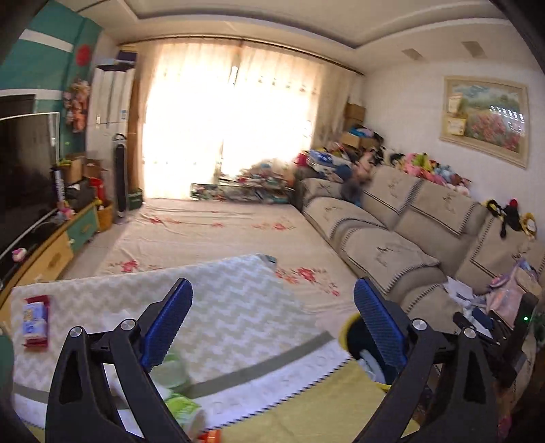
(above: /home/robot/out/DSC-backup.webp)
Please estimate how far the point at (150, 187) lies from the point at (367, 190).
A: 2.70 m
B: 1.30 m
A
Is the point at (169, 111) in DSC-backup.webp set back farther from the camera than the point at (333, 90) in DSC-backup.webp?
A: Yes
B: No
B
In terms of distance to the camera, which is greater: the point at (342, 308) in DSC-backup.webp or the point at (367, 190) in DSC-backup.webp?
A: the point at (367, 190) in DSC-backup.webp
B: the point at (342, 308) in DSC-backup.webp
A
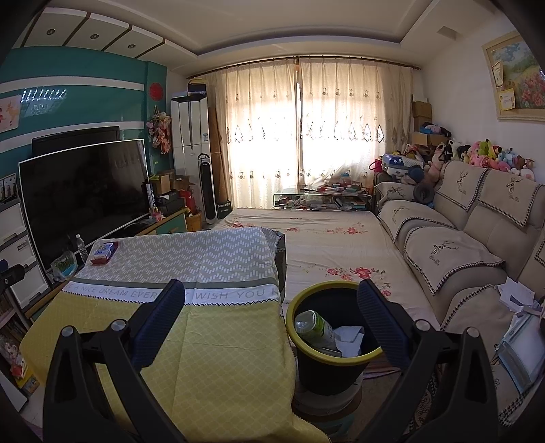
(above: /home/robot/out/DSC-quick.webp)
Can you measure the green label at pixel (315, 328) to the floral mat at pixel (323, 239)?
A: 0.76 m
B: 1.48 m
B
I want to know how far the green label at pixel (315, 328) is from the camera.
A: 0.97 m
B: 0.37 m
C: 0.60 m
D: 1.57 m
B
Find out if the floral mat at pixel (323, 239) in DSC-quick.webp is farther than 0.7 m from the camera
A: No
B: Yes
B
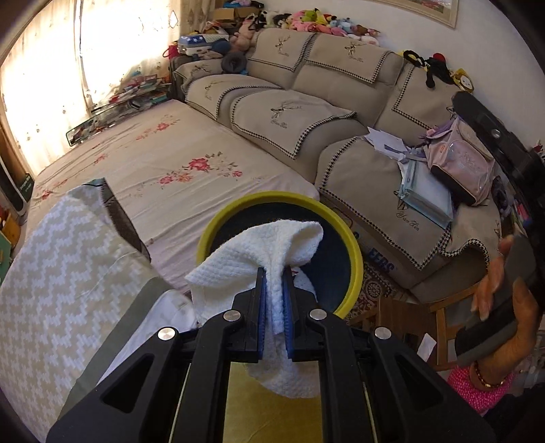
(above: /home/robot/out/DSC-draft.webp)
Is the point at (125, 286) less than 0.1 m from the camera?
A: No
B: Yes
A
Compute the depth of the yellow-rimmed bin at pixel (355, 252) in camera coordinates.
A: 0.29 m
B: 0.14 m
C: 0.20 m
A
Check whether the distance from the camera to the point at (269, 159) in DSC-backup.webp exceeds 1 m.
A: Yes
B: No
A
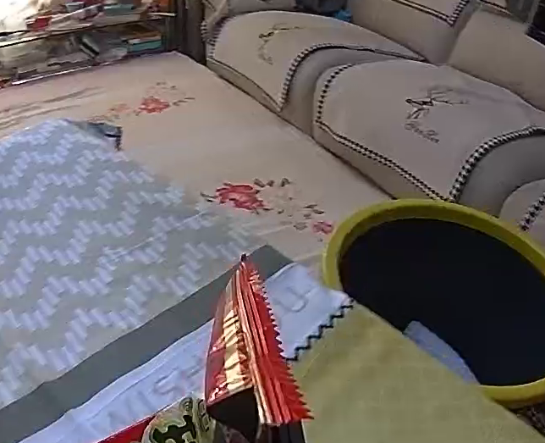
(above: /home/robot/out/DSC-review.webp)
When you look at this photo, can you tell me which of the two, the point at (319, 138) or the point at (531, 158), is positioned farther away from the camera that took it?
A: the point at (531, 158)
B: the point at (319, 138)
B
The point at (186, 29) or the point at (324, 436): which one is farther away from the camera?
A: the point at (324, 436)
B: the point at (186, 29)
B
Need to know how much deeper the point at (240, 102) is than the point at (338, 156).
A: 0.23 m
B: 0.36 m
B
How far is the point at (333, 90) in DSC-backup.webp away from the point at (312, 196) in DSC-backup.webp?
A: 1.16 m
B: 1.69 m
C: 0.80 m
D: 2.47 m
B
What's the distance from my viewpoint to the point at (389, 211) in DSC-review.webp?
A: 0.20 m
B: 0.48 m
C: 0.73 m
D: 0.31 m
B
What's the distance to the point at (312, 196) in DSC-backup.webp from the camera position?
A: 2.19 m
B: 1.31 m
A
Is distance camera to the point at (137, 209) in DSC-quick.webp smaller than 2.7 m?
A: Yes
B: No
A
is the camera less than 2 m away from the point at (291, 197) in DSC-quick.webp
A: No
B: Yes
A
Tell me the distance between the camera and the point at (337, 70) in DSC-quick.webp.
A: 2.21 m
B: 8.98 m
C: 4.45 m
A
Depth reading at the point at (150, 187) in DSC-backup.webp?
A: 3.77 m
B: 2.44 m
B
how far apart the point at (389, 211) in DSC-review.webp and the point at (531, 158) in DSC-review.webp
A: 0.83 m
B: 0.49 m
A
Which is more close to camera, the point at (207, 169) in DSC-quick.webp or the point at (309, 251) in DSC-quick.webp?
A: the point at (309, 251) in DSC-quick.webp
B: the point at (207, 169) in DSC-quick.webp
A
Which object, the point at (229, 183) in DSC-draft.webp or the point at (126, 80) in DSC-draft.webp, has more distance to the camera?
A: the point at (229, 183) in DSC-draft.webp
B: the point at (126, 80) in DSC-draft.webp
B
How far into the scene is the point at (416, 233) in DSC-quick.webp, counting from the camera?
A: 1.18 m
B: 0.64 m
A
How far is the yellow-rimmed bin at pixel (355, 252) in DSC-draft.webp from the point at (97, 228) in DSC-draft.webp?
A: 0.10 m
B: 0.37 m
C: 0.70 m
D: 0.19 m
B
